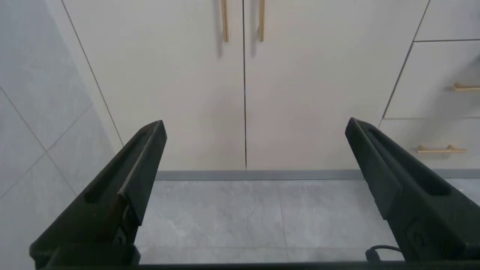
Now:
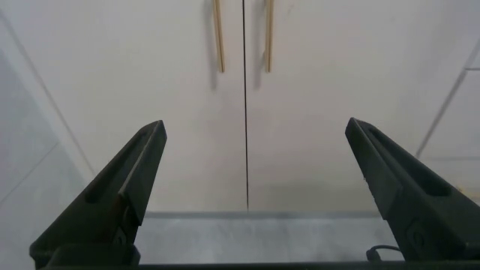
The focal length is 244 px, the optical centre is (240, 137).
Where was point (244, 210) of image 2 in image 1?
[243, 169]
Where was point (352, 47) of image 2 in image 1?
[325, 22]
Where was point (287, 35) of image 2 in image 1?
[276, 12]
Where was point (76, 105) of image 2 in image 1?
[109, 70]
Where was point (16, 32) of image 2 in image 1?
[69, 10]
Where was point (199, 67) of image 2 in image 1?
[209, 38]
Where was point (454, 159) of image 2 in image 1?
[415, 120]
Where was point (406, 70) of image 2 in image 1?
[368, 41]
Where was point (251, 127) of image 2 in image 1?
[249, 89]
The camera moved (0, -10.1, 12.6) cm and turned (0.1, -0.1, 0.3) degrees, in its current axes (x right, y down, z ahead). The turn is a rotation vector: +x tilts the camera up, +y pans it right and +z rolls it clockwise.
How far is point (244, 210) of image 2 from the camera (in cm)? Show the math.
Same point in image 1: (243, 169)
Lens distortion: small
Without the rotation = (243, 169) rotated by (-0.1, 0.1, -0.3) degrees = (244, 169)
Parallax in y = 169 − 210 = -41 px
Pixels from centre = 169 − 137 = 32 px
Depth = (focal length × move down − pixels from centre × move ahead) / parallax = (244 × (-10.1) − 32 × 12.6) / (-41) = (-2464.4 − 403.2) / (-41) = -2867.6 / (-41) = 69.9 cm
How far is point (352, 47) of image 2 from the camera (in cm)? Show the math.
Same point in image 1: (325, 22)
Lens distortion: small
Without the rotation = (325, 22) rotated by (-0.1, 0.1, -0.3) degrees = (325, 22)
Parallax in x = 325 − 352 = -27 px
Pixels from centre = 325 − 240 = 85 px
Depth = (focal length × move right − pixels from centre × move ahead) / parallax = (244 × 0 − 85 × 12.6) / (-27) = (0 − 1071) / (-27) = -1071 / (-27) = 39.7 cm
